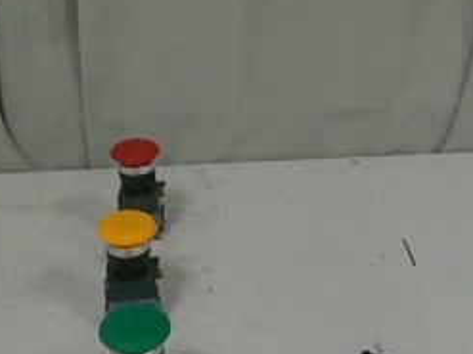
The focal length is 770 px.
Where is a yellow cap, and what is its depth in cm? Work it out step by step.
Position in the image: (125, 228)
Endpoints: (98, 229), (156, 229)
Size in the image = 156 - 98 = 58 px
Actual size ≈ 3.7 cm
Distance = focal length · actual size / size in the image = 770 · 3.7 / 58 = 49.1 cm
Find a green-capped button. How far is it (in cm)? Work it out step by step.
Position in the image: (133, 330)
Endpoints: (100, 329), (169, 329)
Size in the image = 169 - 100 = 69 px
Actual size ≈ 3.7 cm
Distance = focal length · actual size / size in the image = 770 · 3.7 / 69 = 41.3 cm
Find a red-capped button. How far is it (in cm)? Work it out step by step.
Position in the image: (133, 152)
Endpoints: (110, 153), (159, 153)
Size in the image = 159 - 110 = 49 px
Actual size ≈ 3.9 cm
Distance = focal length · actual size / size in the image = 770 · 3.9 / 49 = 61.3 cm
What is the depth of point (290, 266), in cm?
58.1
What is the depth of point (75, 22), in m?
0.628
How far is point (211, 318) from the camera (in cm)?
53.0
